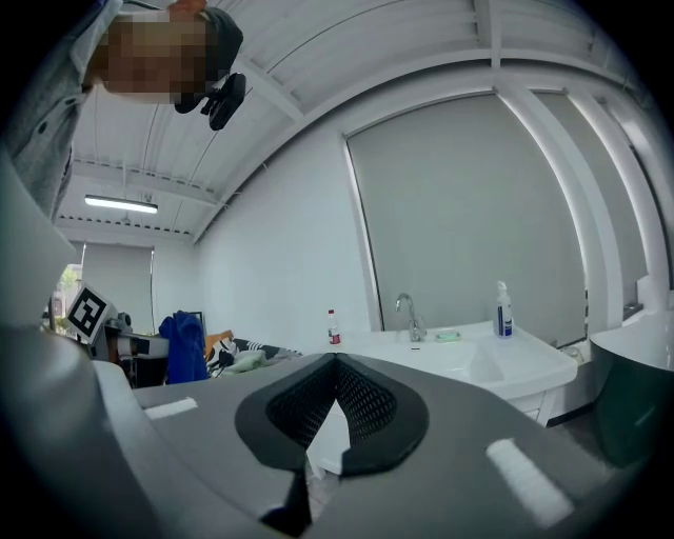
- For this photo, is the spot at pixel (x=329, y=161) or the spot at pixel (x=214, y=163) closer to the camera?
- the spot at pixel (x=329, y=161)
- Which object has the greater depth, the spot at pixel (x=299, y=147) or the spot at pixel (x=461, y=278)?
- the spot at pixel (x=299, y=147)
- Give the depth of the spot at pixel (x=387, y=333) relative to the camera. A rough figure will do.
- 0.86 m
- What's the as-the-crow-flies distance from the spot at pixel (x=329, y=161) to the spot at pixel (x=299, y=147)? A rough figure will do.
- 0.52 m
- I want to know how far the spot at pixel (x=221, y=362) is from the camera. A rough figure will do.
- 1.05 m
- Checking: how far is the spot at pixel (x=343, y=175) from my camera right now? A rough figure will do.
- 1.08 m
